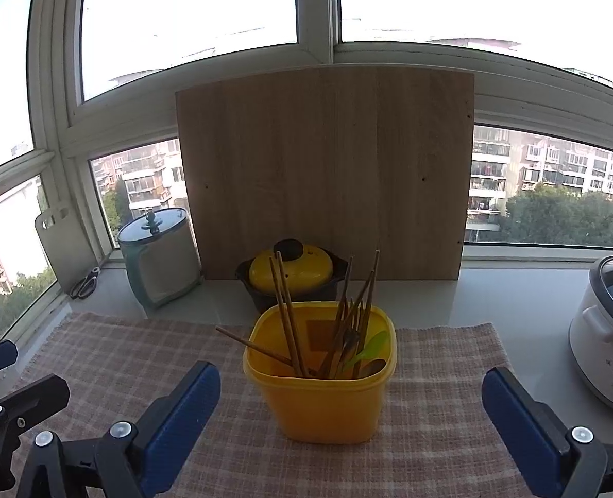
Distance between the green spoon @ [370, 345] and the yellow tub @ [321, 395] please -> approx. 91 millimeters
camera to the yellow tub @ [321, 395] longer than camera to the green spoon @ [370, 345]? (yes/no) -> no
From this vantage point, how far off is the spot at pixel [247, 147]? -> approx. 561 millimeters
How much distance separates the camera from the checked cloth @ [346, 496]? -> approx. 264 millimeters
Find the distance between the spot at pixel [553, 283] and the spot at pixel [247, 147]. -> approx. 694 millimeters
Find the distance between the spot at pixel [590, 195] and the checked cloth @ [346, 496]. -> approx. 834 millimeters
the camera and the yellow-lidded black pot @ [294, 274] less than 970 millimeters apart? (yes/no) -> yes
